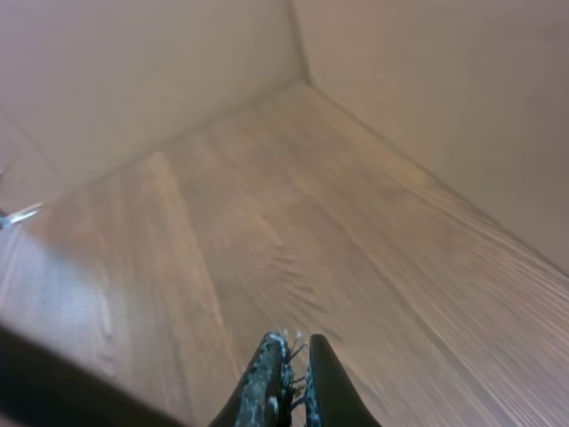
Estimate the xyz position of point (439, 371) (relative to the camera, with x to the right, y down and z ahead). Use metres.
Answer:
(0.164, 0.168, 0.398)

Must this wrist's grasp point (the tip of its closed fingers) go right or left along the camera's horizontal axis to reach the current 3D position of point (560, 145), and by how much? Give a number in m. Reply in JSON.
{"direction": "right", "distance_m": 0.262}

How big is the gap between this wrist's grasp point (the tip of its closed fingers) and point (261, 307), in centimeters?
44.4

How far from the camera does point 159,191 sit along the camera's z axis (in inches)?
31.74

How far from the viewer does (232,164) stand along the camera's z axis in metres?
0.798

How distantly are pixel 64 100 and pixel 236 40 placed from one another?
0.383 m

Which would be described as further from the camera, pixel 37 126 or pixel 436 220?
pixel 37 126

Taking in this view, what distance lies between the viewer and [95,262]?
70.6cm

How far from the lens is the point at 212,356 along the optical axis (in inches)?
19.59

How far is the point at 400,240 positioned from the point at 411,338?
0.484 feet

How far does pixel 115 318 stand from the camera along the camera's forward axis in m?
0.595

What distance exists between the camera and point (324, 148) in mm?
741

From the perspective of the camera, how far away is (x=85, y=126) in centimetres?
85.0

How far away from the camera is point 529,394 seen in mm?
358

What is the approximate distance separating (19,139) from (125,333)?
51.6cm

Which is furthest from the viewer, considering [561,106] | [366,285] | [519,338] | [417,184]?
[417,184]

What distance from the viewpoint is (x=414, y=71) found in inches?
20.52

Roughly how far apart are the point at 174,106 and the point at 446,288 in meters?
0.720

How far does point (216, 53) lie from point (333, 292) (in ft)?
2.071

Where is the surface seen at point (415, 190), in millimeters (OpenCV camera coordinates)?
(206, -36, 592)

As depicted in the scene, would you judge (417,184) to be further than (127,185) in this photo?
No

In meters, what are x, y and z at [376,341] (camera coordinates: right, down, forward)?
(0.108, 0.149, 0.444)

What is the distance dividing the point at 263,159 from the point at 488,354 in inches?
20.70

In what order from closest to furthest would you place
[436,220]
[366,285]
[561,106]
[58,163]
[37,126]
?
[561,106] → [366,285] → [436,220] → [37,126] → [58,163]

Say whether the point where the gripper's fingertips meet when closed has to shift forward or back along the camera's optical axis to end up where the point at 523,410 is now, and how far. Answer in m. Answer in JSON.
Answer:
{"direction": "forward", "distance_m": 0.256}

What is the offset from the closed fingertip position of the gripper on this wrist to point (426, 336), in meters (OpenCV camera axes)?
(0.157, 0.106, 0.335)

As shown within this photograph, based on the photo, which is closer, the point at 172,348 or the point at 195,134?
the point at 172,348
